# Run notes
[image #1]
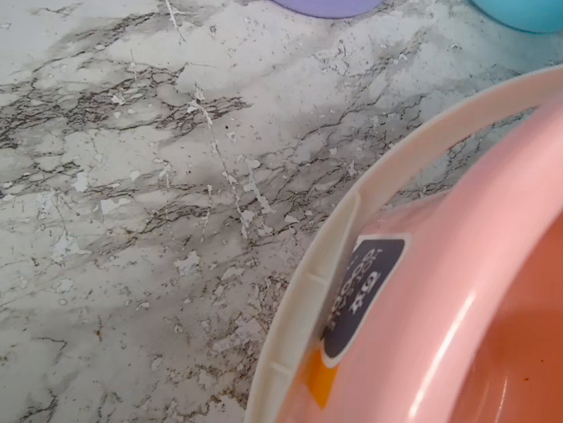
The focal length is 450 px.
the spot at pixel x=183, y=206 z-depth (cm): 31.4
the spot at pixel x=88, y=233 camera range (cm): 29.9
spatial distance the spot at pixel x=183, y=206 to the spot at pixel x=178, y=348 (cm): 8.7
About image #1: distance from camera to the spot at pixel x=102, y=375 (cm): 26.6
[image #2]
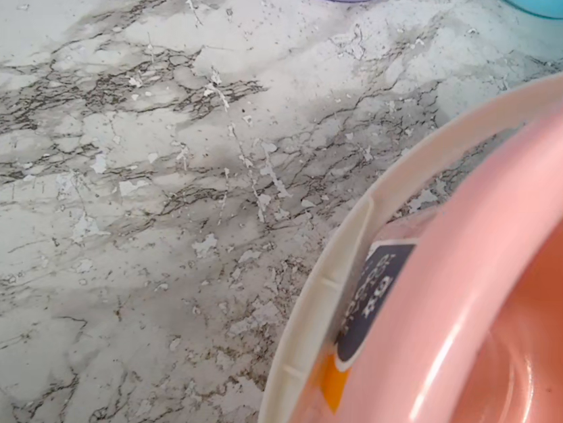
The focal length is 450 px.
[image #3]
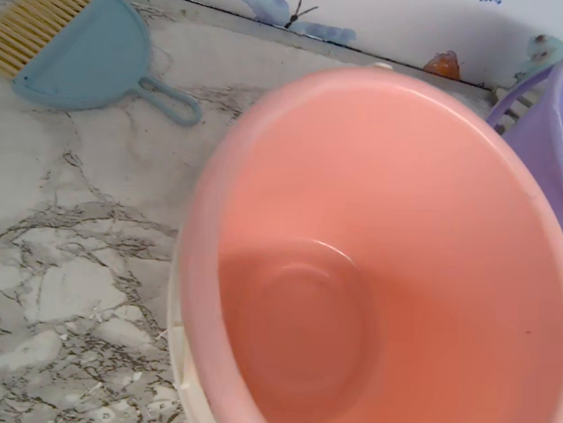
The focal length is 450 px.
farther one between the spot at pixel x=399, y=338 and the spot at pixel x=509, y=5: spot at pixel x=509, y=5
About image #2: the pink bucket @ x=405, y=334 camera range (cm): 6.3
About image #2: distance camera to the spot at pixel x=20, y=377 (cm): 25.8
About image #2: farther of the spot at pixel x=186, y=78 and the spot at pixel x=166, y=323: spot at pixel x=186, y=78
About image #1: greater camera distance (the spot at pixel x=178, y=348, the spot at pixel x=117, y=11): spot at pixel x=117, y=11
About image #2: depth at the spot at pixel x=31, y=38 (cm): 34.6
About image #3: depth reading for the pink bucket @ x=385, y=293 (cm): 38.0
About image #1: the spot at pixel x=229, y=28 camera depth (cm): 38.6
